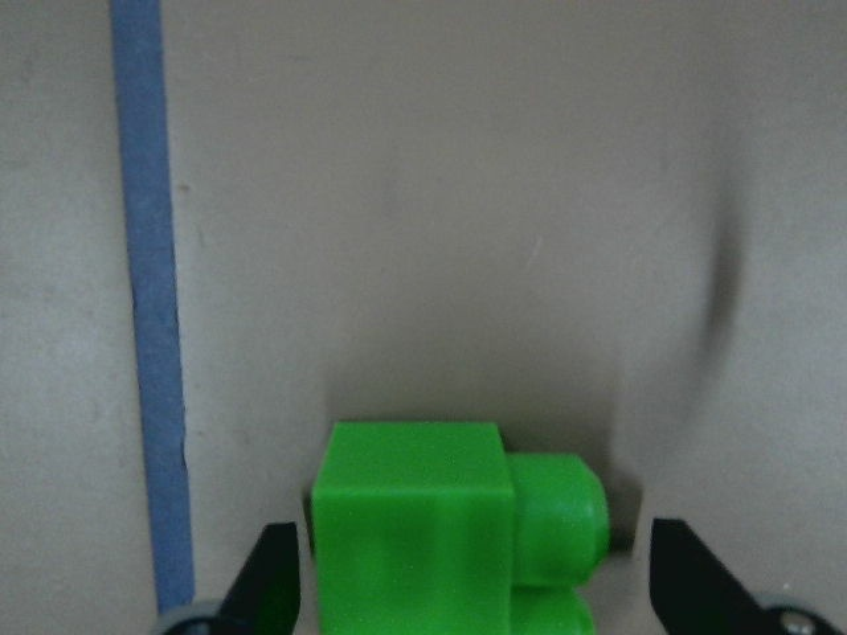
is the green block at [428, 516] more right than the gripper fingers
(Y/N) N
